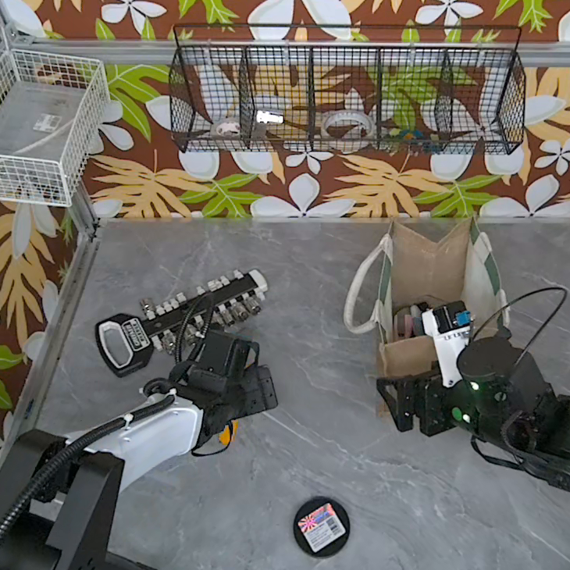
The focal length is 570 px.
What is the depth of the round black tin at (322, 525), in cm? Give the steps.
Physical size ≈ 8.2 cm
Edge pixels: (293, 525), (350, 525)
Size in pixels = 350 - 293 = 57 px
Depth = focal length * physical size / size in pixels = 570 * 8.2 / 57 = 82.0 cm
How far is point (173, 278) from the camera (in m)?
1.13
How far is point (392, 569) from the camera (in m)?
0.81
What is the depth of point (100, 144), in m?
1.11
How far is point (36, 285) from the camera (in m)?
1.07
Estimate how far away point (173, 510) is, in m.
0.86
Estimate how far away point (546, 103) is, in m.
1.04
